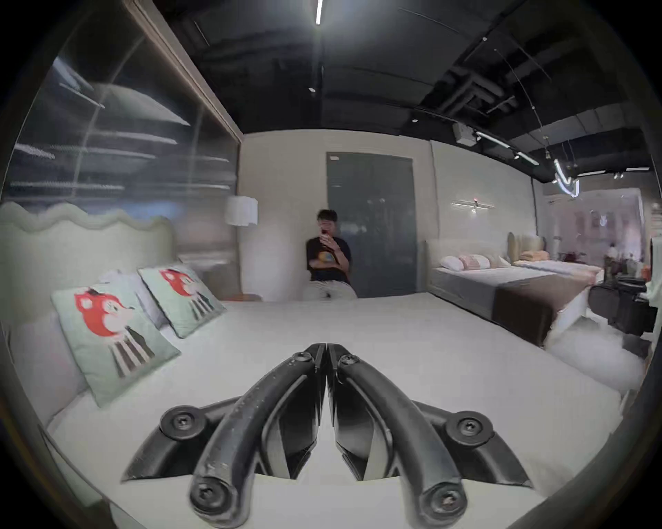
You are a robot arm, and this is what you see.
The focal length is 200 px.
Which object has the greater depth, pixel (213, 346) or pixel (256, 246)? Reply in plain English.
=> Pixel (256, 246) is the farther one.
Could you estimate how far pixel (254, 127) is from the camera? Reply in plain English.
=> 8.4 feet, roughly.
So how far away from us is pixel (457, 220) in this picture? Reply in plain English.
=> Its depth is about 9.7 feet.
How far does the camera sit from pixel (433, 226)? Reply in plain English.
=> About 9.7 feet from the camera.
